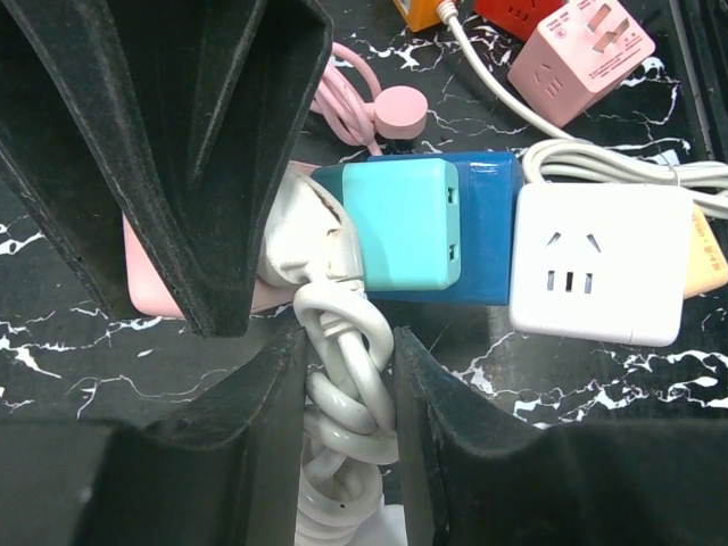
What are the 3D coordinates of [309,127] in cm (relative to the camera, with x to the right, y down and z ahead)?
(-4.0, -10.7, 36.3)

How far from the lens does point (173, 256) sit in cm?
9.7

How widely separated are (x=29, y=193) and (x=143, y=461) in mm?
92

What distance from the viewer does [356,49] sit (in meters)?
0.380

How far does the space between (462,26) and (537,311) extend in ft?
0.959

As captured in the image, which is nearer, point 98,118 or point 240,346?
point 98,118

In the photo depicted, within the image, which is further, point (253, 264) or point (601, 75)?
point (601, 75)

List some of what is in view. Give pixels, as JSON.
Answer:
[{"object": "coiled white cord", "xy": [346, 377]}, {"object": "pink block", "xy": [152, 290]}]

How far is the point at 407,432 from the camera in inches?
3.24

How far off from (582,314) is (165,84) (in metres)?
0.152

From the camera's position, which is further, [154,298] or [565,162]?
[565,162]

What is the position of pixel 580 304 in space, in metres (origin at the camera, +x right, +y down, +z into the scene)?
(0.077, 0.011, 0.176)

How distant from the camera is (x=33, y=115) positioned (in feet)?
0.346

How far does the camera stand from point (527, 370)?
332mm

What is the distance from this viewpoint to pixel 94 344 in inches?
12.74

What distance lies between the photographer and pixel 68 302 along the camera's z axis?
0.329 metres

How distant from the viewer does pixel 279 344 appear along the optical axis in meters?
0.125

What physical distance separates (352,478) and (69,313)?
27.5cm
